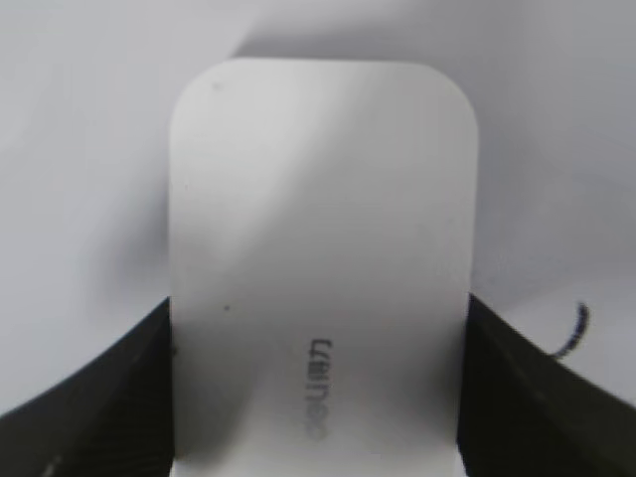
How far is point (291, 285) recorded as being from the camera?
9.7cm

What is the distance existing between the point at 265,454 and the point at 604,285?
98 millimetres

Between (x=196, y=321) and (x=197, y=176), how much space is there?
0.029 metres

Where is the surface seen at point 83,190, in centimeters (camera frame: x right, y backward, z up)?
(-6.6, -13.7, 0.8)

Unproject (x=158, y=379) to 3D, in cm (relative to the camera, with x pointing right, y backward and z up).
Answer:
(-3.0, -9.2, -3.0)

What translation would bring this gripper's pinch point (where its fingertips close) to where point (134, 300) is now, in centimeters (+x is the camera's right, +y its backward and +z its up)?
(-5.3, -2.2, 0.2)

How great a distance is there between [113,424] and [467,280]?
0.223ft

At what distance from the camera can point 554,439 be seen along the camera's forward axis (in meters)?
0.068

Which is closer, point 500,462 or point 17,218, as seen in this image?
point 500,462

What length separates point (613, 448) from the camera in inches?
2.39

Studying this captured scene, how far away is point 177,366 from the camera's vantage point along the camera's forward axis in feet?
0.327

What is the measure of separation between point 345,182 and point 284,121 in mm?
17

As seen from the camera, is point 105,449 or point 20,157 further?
point 20,157

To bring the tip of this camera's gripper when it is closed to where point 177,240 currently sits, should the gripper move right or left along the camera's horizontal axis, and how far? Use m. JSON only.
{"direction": "left", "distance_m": 0.027}

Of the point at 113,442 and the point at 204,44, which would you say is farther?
the point at 204,44

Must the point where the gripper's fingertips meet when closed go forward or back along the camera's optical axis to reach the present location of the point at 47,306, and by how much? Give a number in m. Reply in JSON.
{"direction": "forward", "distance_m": 0.025}

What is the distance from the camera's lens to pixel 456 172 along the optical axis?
0.096 meters

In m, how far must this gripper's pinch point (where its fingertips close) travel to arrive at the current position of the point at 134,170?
0.065

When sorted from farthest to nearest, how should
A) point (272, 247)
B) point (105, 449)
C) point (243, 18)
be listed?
point (243, 18)
point (272, 247)
point (105, 449)

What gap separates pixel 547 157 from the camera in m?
0.127

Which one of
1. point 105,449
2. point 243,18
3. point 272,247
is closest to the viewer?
point 105,449

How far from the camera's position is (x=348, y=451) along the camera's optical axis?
102 millimetres

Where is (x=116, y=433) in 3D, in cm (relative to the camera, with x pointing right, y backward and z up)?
(-3.0, -7.2, -3.1)

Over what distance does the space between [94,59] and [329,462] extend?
0.376ft

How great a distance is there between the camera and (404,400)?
3.97 inches

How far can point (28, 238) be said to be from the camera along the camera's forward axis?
5.57 inches

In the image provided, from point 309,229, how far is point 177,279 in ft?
0.092
